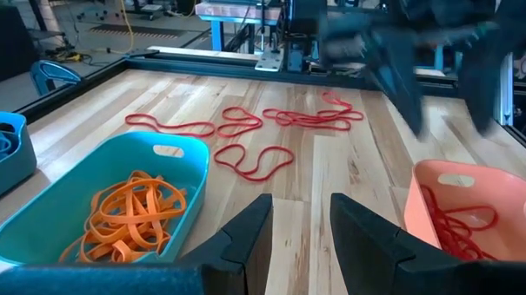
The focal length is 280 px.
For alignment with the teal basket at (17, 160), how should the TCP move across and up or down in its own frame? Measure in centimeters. left by 27.9 cm; down by 4.4 cm
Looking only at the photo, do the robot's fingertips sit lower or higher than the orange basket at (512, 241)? higher
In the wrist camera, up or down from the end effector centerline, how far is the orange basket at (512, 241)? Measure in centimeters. down by 9.9 cm
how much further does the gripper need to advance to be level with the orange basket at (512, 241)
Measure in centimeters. 11.2 cm
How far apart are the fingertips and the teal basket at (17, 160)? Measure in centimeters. 33.0 cm
